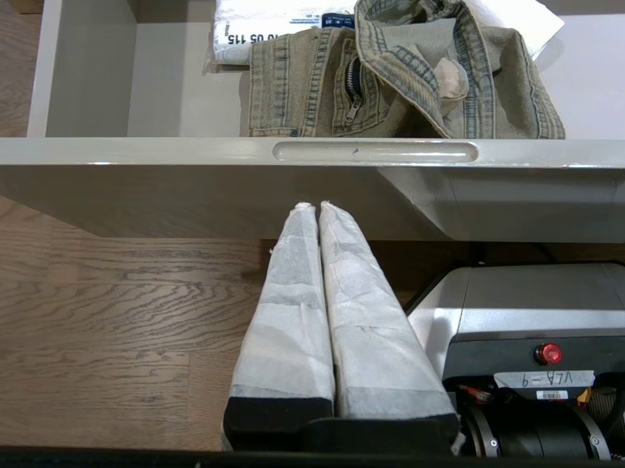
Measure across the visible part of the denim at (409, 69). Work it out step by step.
Actual size ~ 27.2 cm
Opposite edges: (250, 69), (536, 69)
Size in pixels = 536 - 250 = 286 px
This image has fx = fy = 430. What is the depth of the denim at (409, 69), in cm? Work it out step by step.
Depth = focal length * actual size / size in pixels = 430 * 27.2 / 286 = 40.9 cm
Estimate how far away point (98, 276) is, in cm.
82.8
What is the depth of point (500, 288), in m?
0.560
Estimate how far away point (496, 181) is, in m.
0.261
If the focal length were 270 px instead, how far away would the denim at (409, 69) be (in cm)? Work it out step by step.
Depth = focal length * actual size / size in pixels = 270 * 27.2 / 286 = 25.7 cm
